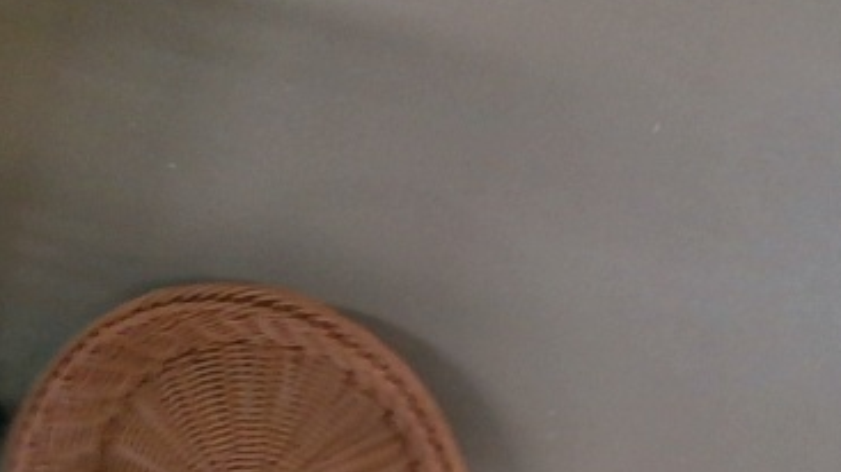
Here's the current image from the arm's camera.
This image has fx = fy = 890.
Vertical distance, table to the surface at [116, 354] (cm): 4.2
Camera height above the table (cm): 54.6
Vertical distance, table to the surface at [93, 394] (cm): 3.3
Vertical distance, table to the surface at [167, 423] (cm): 1.6
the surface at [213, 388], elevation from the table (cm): 1.6
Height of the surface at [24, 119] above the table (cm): 0.0
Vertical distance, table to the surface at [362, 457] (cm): 1.8
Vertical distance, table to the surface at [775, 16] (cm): 0.0
